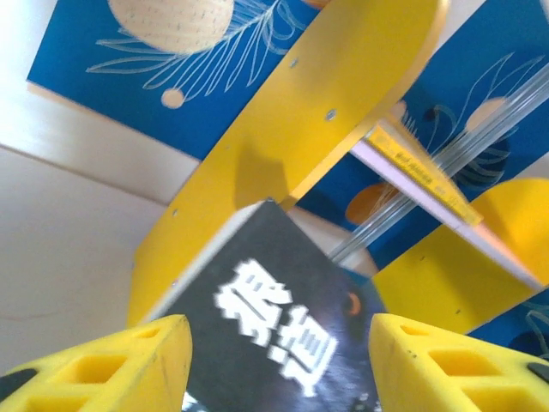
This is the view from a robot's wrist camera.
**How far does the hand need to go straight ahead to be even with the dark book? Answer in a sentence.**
In the pointing direction, the distance still to close between the jaws and the dark book is 97 millimeters.

